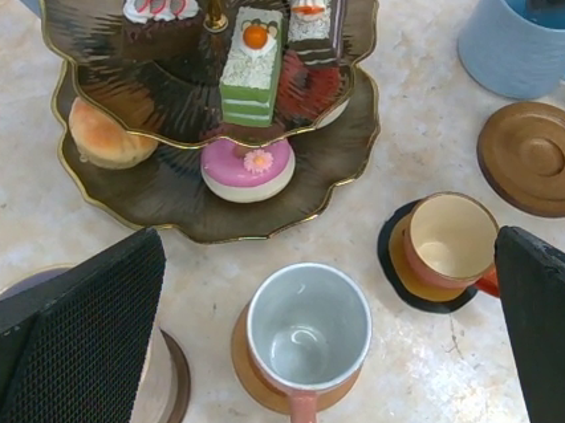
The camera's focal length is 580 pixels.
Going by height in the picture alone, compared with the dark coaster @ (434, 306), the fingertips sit higher.
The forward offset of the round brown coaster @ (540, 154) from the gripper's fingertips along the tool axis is 9.6 in.
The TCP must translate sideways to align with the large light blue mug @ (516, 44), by 6.1 in to the right.
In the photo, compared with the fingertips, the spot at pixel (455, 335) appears lower.
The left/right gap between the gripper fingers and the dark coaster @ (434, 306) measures 3.0 in to the right.
